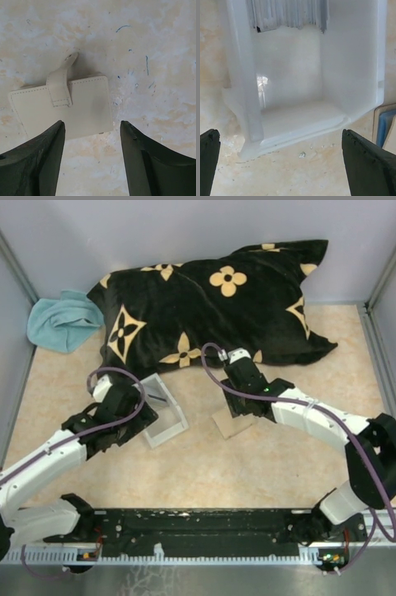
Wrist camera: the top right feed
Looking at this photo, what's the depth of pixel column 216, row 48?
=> 20.6cm.
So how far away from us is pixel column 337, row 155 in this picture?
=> 30.9cm.
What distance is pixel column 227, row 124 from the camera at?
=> 22.6cm.
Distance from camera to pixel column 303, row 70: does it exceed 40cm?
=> Nope.
